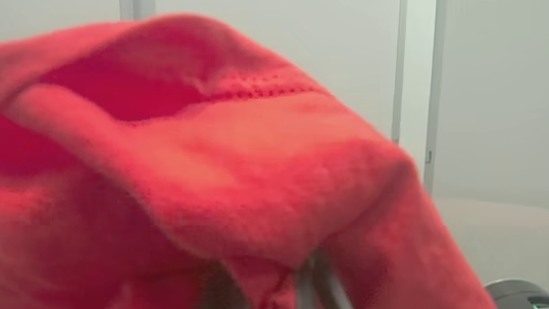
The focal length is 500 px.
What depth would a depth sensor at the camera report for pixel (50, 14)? 661mm
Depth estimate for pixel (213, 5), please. 850mm
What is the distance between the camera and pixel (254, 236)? 72mm
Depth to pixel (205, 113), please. 88mm
